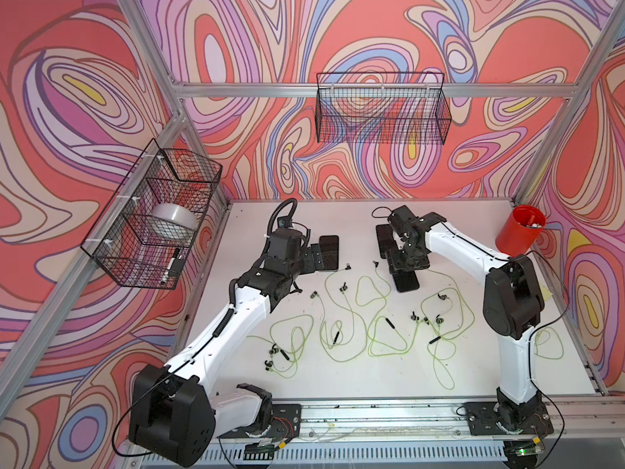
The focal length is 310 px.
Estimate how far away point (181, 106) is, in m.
0.926
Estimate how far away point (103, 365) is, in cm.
67.4
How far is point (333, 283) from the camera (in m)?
0.999
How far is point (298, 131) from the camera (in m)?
1.040
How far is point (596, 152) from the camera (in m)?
0.855
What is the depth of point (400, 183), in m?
1.214
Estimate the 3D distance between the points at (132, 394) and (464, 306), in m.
0.826
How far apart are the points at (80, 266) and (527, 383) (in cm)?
91.0
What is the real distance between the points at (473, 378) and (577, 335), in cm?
38.4
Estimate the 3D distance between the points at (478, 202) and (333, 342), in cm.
80.4
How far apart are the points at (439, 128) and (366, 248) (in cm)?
45.2
